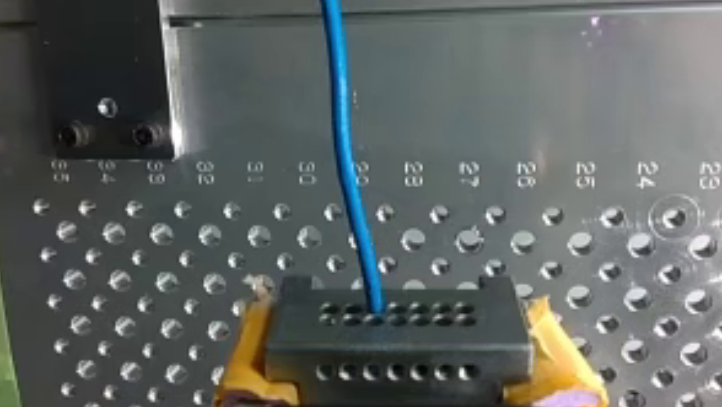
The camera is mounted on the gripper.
i need the depth for the point at (467, 185)
[1] 16 centimeters [2] 26 centimeters [3] 10 centimeters
[2]
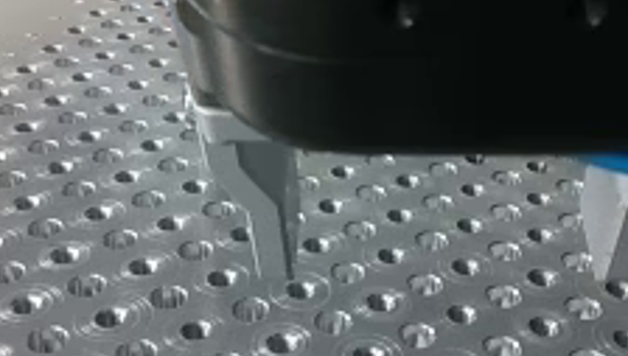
i need the depth for the point at (107, 60)
[1] 61 centimeters [2] 32 centimeters
[2]
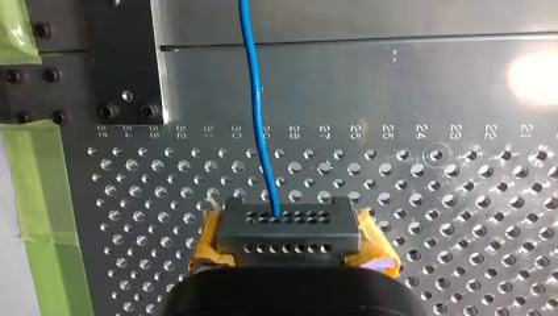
i need the depth for the point at (25, 54)
[1] 28 centimeters [2] 125 centimeters [3] 13 centimeters [4] 59 centimeters
[1]
